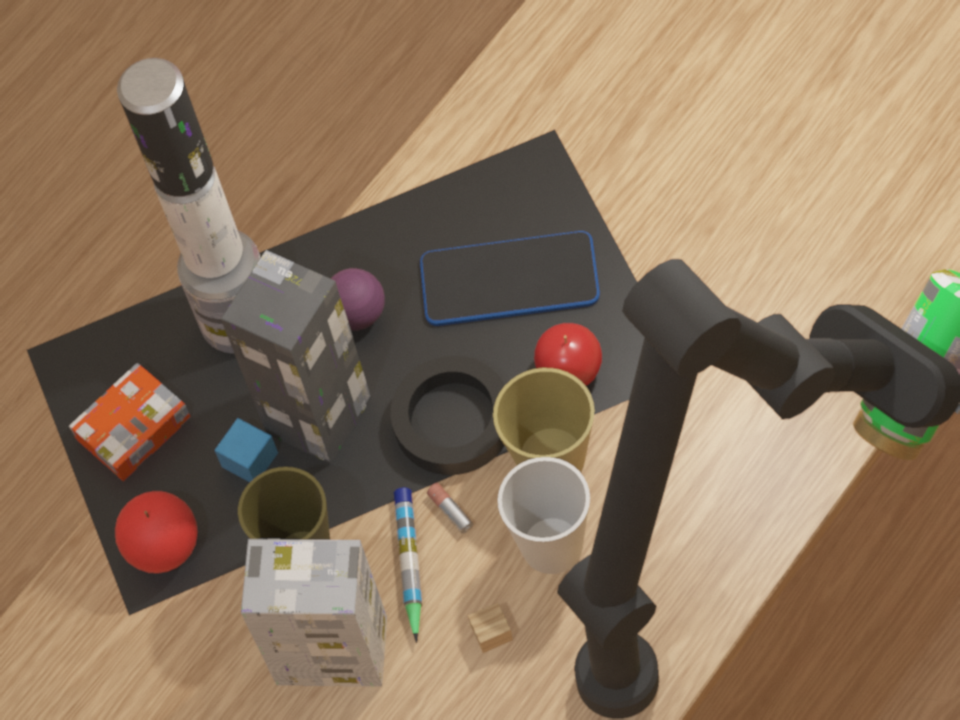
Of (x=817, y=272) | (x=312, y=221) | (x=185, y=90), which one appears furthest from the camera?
(x=312, y=221)

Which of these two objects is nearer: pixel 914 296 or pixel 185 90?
pixel 185 90

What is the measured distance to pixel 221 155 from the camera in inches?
130.98

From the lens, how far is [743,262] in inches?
87.98

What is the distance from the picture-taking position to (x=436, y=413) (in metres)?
2.19

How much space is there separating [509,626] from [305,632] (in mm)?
206

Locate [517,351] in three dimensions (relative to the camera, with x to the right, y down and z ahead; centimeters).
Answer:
(3.4, -0.8, 221.4)

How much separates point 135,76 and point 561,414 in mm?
490

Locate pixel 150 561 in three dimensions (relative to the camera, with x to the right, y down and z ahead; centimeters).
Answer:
(-28.4, 17.4, 210.2)

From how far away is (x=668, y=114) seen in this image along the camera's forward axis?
231.7cm

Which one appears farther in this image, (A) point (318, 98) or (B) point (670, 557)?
(A) point (318, 98)

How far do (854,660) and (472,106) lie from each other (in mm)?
939

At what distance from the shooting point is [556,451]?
2.16 meters

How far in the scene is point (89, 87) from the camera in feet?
11.16

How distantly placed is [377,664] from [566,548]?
0.19 metres

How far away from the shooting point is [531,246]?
225.5 cm

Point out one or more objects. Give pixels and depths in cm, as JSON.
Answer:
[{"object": "block", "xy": [246, 450], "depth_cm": 215.3}]

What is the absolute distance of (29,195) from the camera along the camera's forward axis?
130.99 inches
